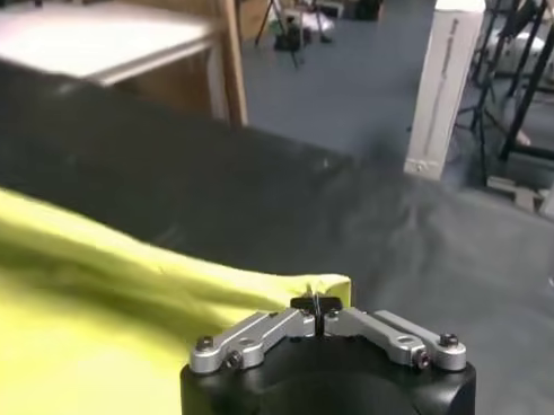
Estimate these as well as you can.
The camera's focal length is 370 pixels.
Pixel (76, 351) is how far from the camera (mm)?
About 281 mm.
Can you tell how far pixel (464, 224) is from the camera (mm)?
Roughly 400 mm from the viewpoint.
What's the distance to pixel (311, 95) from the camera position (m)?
The camera is 2.757 m from pixel (311, 95).
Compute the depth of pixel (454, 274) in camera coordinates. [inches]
About 13.6 in.
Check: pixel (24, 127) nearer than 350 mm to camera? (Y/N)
N
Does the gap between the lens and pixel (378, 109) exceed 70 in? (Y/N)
Y
